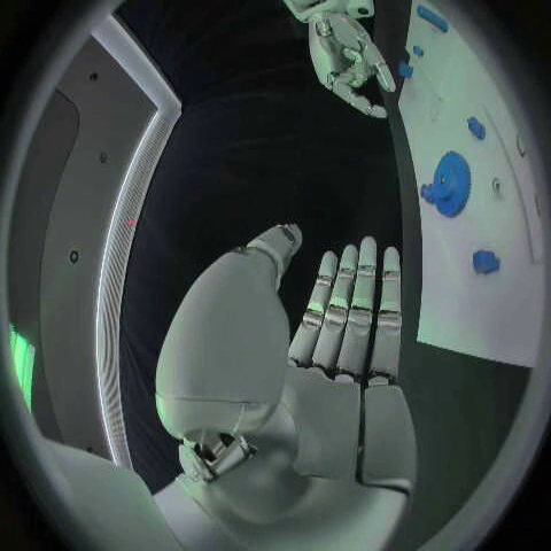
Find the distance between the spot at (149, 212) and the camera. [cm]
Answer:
Around 69.3 cm.
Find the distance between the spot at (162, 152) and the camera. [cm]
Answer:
Around 78.9 cm.
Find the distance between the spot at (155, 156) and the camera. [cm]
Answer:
Around 76.7 cm.
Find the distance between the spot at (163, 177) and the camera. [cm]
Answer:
Around 71.7 cm.
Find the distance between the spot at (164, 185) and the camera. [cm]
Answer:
Around 69.9 cm.
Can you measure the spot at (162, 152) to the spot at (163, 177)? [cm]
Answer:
Close to 26.9 cm.
